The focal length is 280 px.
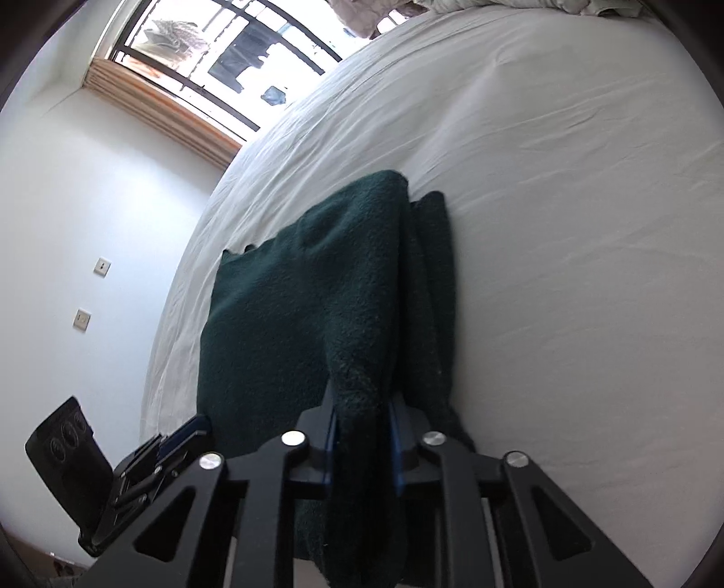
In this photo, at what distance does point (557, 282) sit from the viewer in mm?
98

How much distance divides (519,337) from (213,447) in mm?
218

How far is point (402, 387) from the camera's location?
11.0cm

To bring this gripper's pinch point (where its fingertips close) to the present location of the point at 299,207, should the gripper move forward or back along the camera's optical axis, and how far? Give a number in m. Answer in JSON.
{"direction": "forward", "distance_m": 0.160}

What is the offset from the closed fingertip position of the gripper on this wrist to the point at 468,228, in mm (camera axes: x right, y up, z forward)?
(56, 82, 9)

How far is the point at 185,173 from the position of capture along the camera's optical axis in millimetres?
1624

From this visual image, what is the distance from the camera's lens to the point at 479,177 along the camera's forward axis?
0.484 feet

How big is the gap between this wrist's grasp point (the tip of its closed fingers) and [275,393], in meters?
0.058

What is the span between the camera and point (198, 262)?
21.11 inches

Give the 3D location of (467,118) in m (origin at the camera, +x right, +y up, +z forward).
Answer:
(0.088, 0.161, 0.177)

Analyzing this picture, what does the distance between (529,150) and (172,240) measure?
75.91 inches

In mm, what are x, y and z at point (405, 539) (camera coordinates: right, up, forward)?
(18, -92, 83)

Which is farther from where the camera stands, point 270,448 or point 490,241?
point 490,241

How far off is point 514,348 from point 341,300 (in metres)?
0.081

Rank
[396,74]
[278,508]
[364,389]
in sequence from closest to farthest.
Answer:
[278,508], [364,389], [396,74]

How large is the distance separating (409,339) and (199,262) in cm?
57.4

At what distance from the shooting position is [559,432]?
7.5cm

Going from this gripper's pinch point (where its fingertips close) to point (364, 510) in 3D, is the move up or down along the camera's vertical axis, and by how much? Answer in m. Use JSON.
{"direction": "down", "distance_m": 0.043}

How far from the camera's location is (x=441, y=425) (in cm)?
9.9

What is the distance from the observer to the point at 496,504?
0.192ft

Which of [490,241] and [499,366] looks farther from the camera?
[490,241]

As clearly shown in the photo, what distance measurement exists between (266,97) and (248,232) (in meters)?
2.656

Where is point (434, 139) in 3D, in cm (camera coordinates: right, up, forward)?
(6.0, 14.3, 19.2)

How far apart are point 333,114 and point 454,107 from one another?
11.59 inches

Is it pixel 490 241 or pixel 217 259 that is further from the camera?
pixel 217 259

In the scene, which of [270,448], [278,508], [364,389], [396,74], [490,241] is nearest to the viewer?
[278,508]

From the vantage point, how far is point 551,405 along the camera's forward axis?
0.081m
